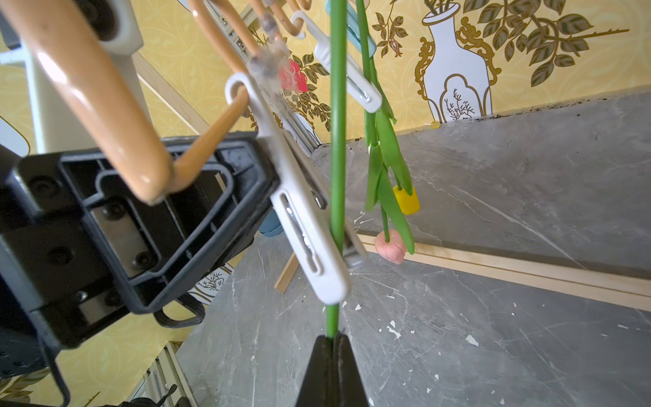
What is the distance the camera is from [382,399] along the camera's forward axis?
302 mm

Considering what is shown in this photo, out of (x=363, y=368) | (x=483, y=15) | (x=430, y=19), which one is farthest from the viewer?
(x=430, y=19)

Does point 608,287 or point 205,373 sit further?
point 205,373

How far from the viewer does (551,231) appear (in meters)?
0.31

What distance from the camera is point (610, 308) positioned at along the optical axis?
24.2cm

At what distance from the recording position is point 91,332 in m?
0.10

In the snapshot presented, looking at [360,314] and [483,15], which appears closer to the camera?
[360,314]

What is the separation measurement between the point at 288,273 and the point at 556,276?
1.428 ft

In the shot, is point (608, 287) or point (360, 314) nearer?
point (608, 287)

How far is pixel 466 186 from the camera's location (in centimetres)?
43.1

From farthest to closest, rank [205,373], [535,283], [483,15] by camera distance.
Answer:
1. [205,373]
2. [483,15]
3. [535,283]

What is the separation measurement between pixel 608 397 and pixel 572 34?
1.541 ft

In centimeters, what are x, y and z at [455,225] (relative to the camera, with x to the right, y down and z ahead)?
(21.3, 3.3, 39.6)

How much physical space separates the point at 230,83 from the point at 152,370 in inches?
32.05

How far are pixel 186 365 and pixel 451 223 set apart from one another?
2.098ft

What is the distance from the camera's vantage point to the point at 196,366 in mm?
536

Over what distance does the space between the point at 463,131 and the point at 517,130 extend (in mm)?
97

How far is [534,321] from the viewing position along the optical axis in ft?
0.88

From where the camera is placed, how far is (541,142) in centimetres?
40.3

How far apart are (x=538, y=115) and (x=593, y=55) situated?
9.9 centimetres

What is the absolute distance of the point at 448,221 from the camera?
1.333 feet

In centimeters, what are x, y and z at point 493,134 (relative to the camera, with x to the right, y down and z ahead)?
(32.5, -12.3, 47.0)

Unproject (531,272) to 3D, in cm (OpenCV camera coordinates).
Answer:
(23.1, 7.2, 26.9)
